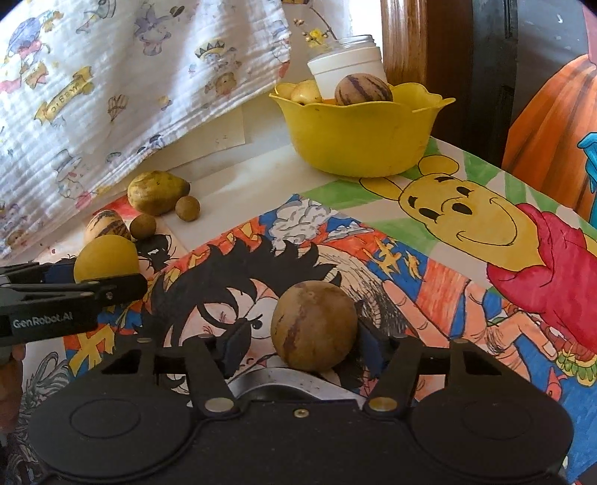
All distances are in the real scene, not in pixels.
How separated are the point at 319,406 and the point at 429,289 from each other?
0.465ft

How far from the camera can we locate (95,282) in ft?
0.447

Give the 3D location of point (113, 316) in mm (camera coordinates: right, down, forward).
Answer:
(-150, 47, 183)

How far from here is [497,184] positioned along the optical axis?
0.282 metres

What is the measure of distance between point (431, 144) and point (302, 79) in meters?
0.211

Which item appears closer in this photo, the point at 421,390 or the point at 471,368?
the point at 471,368

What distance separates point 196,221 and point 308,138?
0.146 metres

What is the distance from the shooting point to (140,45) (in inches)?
7.66

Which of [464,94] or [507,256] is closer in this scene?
[507,256]

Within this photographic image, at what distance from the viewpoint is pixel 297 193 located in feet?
0.957

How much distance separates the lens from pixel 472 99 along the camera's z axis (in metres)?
0.440

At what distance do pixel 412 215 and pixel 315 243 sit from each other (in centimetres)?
9.9

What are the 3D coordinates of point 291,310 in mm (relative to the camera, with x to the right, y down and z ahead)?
(-4, 24, 123)

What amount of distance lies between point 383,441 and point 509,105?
0.623m

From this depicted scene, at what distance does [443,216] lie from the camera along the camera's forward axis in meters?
0.249

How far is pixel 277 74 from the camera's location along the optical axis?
313 mm

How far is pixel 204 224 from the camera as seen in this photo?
265mm

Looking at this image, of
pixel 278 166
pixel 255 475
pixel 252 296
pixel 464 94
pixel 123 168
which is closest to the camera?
pixel 255 475

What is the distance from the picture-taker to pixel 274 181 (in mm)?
318

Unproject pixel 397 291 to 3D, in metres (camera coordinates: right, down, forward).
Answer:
(0.064, 0.023, 0.180)

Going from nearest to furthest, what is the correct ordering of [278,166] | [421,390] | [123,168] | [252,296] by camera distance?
1. [421,390]
2. [252,296]
3. [123,168]
4. [278,166]

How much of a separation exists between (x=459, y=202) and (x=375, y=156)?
0.108 m

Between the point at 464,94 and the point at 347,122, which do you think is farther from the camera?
the point at 464,94
